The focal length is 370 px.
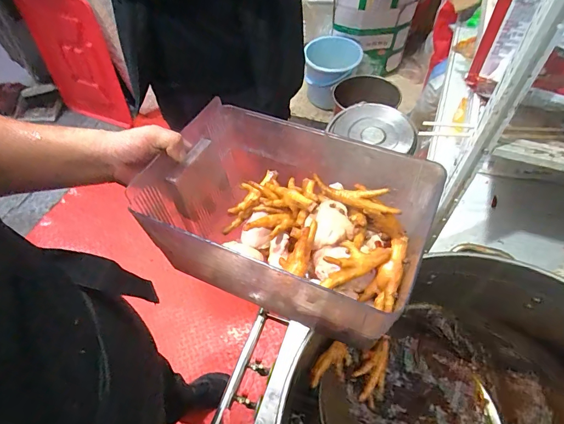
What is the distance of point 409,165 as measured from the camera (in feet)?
1.500

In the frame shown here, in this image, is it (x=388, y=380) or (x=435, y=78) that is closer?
(x=388, y=380)

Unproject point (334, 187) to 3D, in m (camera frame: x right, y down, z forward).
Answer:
(0.072, -0.034, 0.509)

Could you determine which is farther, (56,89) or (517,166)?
(56,89)

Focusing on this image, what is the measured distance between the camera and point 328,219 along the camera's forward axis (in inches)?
18.94

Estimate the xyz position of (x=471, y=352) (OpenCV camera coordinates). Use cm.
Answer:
(34.1, 25.2, 66.4)

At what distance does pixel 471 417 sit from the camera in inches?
22.75

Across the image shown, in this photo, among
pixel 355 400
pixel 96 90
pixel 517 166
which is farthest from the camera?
pixel 96 90

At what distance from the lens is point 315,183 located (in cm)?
53.4

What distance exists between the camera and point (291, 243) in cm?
51.3

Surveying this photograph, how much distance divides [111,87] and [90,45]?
0.207 metres

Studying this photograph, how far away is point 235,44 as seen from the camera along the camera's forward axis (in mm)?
824

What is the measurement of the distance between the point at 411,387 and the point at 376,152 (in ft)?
1.327

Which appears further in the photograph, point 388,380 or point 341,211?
point 388,380

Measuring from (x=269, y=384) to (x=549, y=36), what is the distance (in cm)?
89.2

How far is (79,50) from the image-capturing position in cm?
165.0

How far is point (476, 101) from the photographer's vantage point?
60.9 centimetres

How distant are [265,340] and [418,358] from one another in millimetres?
841

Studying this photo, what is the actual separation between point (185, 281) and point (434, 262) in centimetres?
115.1

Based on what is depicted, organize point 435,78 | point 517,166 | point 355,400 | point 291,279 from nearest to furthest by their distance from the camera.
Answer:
point 291,279 < point 355,400 < point 517,166 < point 435,78

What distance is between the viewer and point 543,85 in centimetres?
44.4

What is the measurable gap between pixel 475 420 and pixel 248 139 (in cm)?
55.8

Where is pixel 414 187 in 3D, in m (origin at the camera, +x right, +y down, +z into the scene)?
(0.172, -0.032, 0.479)
